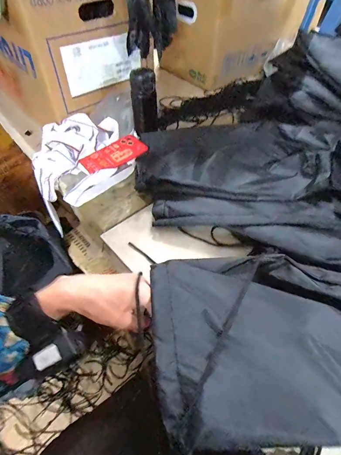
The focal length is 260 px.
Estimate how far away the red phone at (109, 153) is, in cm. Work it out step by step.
Edge pixels: (86, 171), (142, 142)
Actual span across the line of sight ≈ 15.6 cm
Span in the image = √((142 − 86)² + (171 − 142)²) = 63 px
Distance = focal length × actual span / span in the image = 260 × 15.6 / 63 = 64.4 cm
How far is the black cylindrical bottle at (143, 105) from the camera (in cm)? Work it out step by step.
Edge pixels: (141, 67), (147, 132)
Actual span across the line of sight ≈ 16.4 cm
Span in the image = √((147 − 141)² + (132 − 67)²) = 65 px
Distance = focal length × actual span / span in the image = 260 × 16.4 / 65 = 65.6 cm
